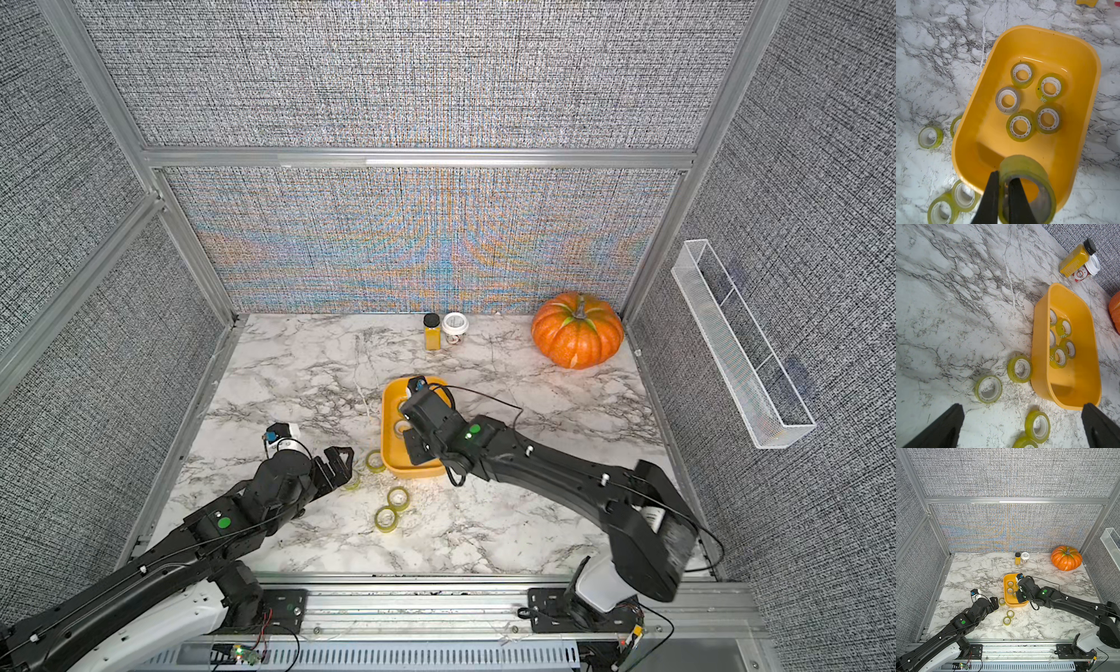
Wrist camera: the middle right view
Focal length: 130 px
Camera-to-box @ (1076, 369) range? Give it in cm. Answer in a sentence.
Answer: The z-distance from the camera to the box @ (1076, 369) is 31.7 centimetres.
In the real world, how long is the box @ (1076, 369)? Give it in cm. Answer in a sentence.
Answer: The actual length of the box @ (1076, 369) is close to 23.6 centimetres.
